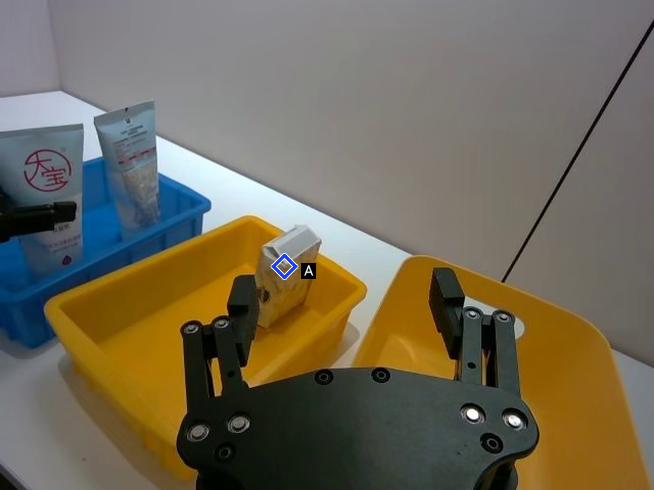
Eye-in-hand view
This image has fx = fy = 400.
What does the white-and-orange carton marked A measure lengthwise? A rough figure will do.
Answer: 110 mm
